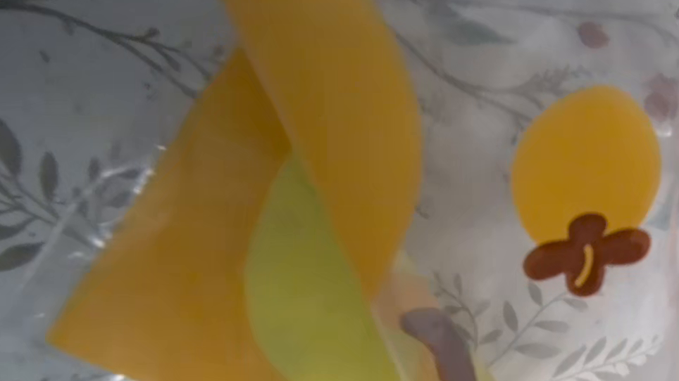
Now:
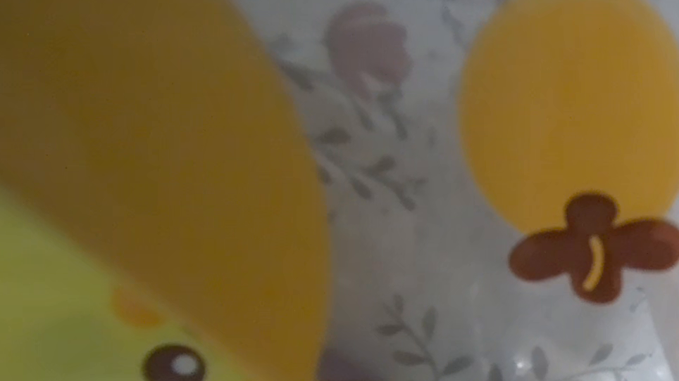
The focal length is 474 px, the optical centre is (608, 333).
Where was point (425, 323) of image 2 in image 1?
[455, 286]
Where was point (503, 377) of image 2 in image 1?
[513, 306]
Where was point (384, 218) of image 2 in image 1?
[414, 227]
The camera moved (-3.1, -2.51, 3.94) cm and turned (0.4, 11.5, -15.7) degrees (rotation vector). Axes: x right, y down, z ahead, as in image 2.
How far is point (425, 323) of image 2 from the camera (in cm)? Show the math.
Match in image 1: (455, 286)
Lens distortion: small
With the camera's turn undone = (455, 286) rotated by (-0.4, -11.5, 15.7) degrees = (363, 229)
Shift in y = 229 - 323 = -94 px
Pixels from centre = 229 - 333 = -104 px
Depth = (focal length * move down - pixels from centre * move ahead) / shift = (474 * (-2.51) - (-104) * 3.94) / (-94) = (-1189.74 - (-409.76)) / (-94) = -779.98 / (-94) = 8.3 cm
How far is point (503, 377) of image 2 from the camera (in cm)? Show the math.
Match in image 1: (513, 306)
Lens distortion: small
With the camera's turn undone = (513, 306) rotated by (-0.4, -11.5, 15.7) degrees = (421, 268)
Shift in y = 268 - 377 = -109 px
Pixels from centre = 268 - 333 = -65 px
Depth = (focal length * move down - pixels from centre * move ahead) / shift = (474 * (-2.51) - (-65) * 3.94) / (-109) = (-1189.74 - (-256.1)) / (-109) = -933.64 / (-109) = 8.6 cm
